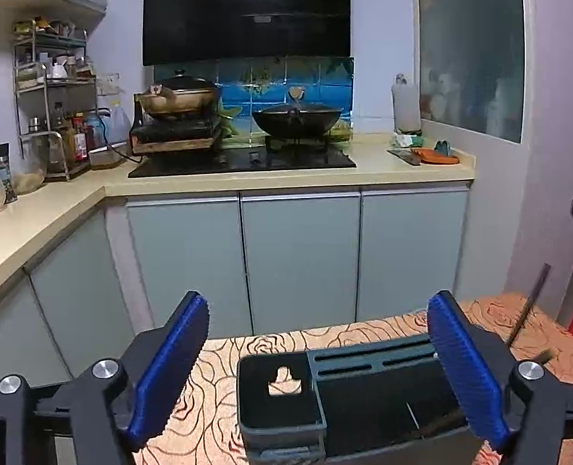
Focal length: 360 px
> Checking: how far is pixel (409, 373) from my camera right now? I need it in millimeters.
257 mm.
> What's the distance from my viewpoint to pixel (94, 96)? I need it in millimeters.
1398 mm.
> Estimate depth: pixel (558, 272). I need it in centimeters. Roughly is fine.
93 cm.
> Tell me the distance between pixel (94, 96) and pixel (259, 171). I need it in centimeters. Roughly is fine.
95 cm.
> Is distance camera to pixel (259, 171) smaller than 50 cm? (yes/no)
No.
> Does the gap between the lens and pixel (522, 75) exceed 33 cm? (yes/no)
Yes.
